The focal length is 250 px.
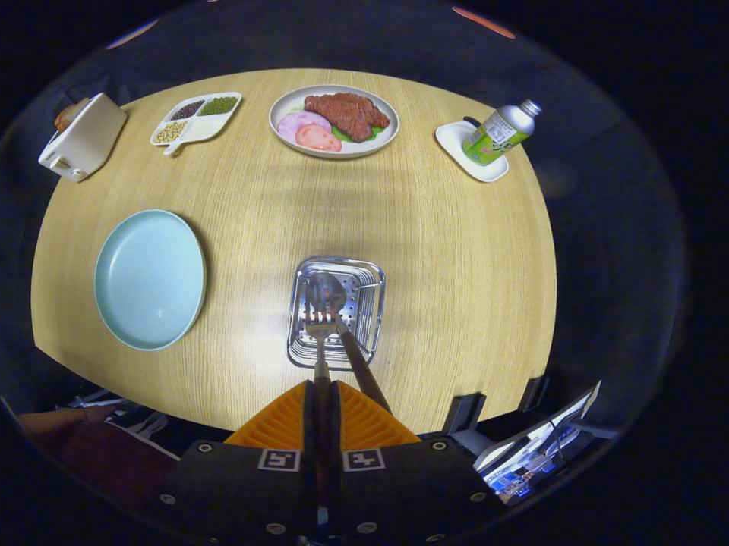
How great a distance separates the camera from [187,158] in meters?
0.277

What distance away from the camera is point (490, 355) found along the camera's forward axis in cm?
31.5

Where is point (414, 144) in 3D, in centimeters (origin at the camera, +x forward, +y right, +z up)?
(35.1, 9.0, 23.9)

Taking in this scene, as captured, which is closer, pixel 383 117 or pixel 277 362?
pixel 277 362

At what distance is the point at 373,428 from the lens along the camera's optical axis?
85 mm

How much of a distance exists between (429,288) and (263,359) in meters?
0.229

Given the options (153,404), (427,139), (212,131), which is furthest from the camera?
(427,139)

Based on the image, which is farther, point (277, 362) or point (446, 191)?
point (446, 191)

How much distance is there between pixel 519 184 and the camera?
1.266 feet

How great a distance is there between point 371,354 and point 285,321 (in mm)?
111

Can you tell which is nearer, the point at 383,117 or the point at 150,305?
the point at 150,305

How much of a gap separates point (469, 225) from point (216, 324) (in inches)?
14.86

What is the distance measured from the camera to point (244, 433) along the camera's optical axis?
7.1cm

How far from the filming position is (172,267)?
24.9 cm

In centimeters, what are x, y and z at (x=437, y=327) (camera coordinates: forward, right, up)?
(30.5, 9.5, -7.9)

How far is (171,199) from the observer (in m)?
0.264

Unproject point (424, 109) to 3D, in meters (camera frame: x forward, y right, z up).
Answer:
(0.377, 0.137, 0.367)

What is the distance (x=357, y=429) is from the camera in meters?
0.084

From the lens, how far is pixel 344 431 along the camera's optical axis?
82mm

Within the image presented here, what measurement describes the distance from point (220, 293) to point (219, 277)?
23 mm

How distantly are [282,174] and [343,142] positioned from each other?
108 mm

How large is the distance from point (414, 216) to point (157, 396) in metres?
0.470

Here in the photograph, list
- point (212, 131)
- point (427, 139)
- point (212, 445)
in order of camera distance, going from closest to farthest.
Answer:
point (212, 445) < point (212, 131) < point (427, 139)
